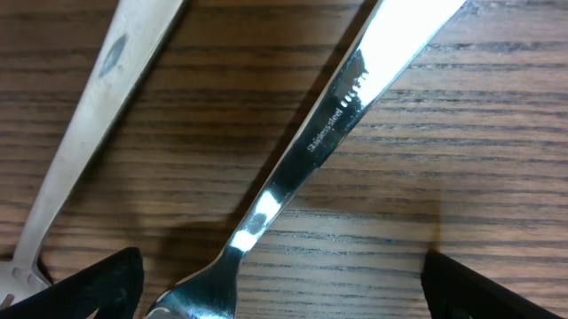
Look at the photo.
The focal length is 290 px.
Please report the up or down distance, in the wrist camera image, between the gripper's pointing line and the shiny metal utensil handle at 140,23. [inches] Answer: up by 2.8 inches
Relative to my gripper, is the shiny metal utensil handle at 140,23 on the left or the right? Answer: left
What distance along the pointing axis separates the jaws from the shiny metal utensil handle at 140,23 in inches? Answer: approximately 0.3 inches
